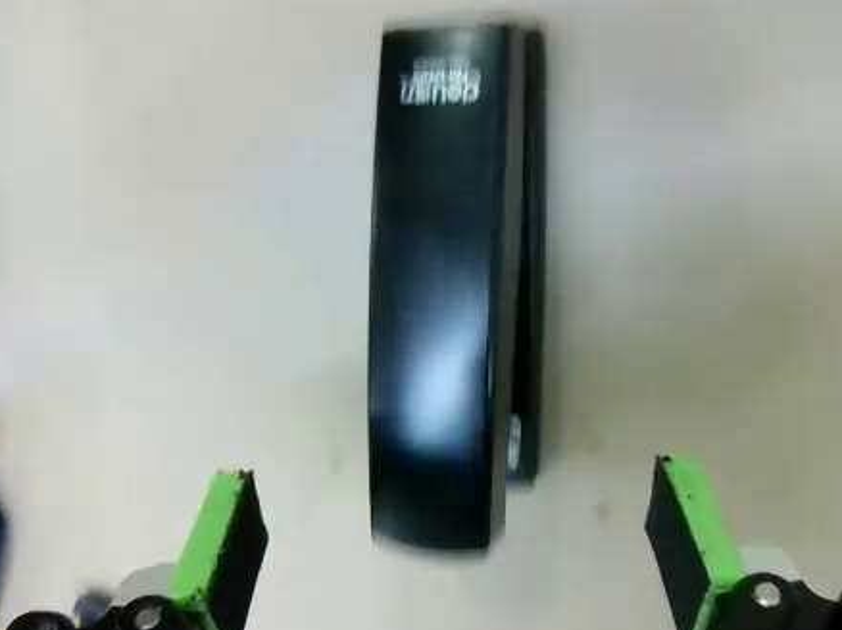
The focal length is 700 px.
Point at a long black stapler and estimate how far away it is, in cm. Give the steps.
Pixel: (450, 281)
Edge pixels: (451, 552), (462, 24)
Size in the image = √((462 − 451)² + (552 − 24)²) = 528 px
Physical size ≈ 11.1 cm
Distance from the camera = focal length × physical size / size in the image = 700 × 11.1 / 528 = 14.7 cm
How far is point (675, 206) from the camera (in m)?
0.161
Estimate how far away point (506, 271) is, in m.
0.140
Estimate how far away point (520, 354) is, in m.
0.177
